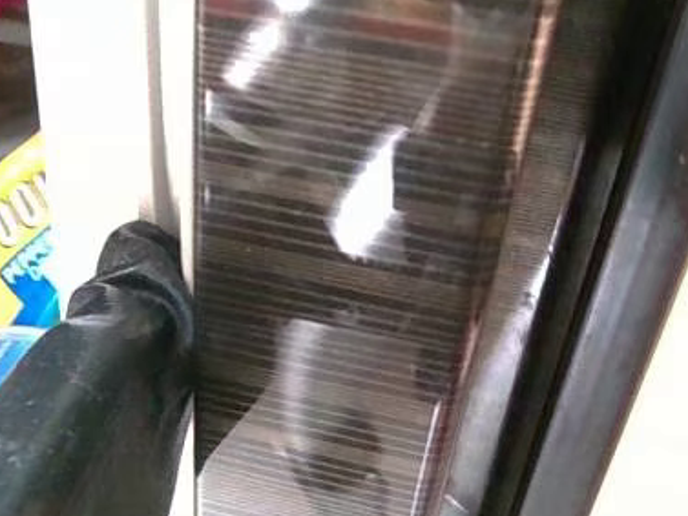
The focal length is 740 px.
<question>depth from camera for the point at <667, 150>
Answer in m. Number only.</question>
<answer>0.085</answer>
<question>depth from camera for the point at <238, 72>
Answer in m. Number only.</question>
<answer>0.071</answer>
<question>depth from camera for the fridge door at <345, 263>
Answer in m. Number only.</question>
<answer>0.077</answer>
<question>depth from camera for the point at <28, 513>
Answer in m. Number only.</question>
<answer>0.057</answer>
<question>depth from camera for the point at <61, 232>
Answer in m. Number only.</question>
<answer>0.103</answer>
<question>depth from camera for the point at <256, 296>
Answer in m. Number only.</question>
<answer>0.081</answer>
